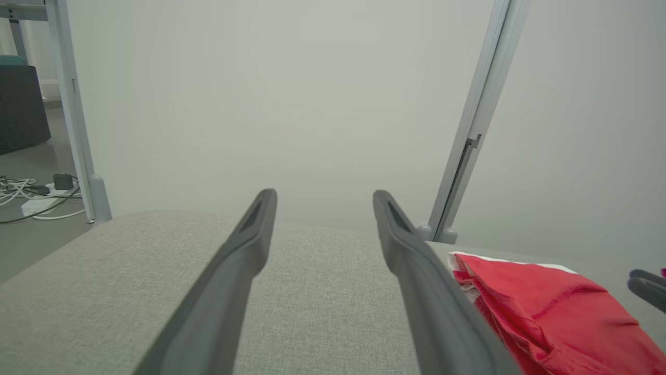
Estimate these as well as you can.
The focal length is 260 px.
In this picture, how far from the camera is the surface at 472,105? roughly 23.5 inches
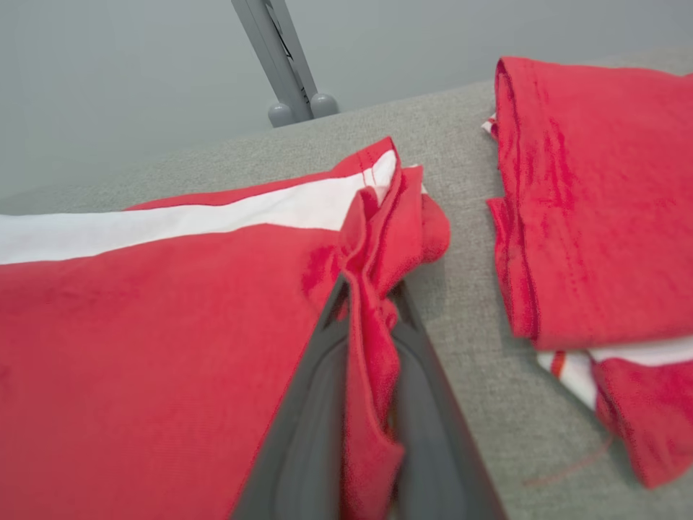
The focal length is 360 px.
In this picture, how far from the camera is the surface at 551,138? roughly 5.7 inches
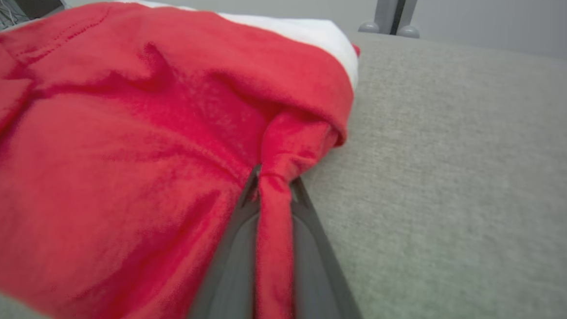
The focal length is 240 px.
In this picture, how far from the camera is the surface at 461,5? roughly 15.2 inches
